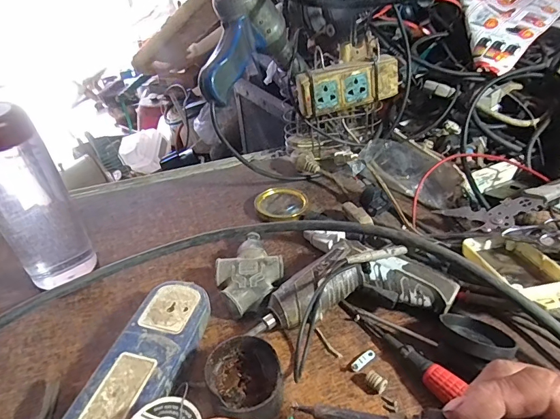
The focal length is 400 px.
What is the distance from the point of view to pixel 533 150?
0.497m

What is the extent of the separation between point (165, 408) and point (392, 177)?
0.401 m

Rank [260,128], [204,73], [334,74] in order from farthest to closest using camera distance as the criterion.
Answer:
[260,128]
[334,74]
[204,73]

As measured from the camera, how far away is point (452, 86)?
1.847 ft

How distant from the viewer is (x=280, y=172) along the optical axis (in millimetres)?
592

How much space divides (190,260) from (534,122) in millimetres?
469

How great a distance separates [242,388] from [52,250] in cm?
22.4

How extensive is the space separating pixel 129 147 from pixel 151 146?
0.335 feet

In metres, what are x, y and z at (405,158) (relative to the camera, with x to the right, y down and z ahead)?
(0.170, -0.069, 0.538)

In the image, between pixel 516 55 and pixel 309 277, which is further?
pixel 516 55

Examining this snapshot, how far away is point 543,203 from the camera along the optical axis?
41.9 cm

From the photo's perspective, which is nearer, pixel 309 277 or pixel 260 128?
pixel 309 277

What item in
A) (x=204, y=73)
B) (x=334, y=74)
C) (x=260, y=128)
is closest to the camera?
(x=204, y=73)

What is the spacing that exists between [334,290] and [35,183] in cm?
26.5

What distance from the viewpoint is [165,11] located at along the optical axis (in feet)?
8.126

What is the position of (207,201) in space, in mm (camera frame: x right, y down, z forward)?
(-99, -11, 537)

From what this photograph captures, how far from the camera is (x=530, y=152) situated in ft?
1.623

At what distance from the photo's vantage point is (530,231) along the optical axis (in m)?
0.403

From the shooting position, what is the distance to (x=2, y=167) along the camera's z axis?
29.8cm

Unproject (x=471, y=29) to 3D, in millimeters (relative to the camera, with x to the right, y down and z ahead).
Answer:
(276, -260, 571)

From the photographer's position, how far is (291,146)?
2.047 ft

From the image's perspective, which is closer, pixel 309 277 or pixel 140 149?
pixel 309 277

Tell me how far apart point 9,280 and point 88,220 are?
0.111 m
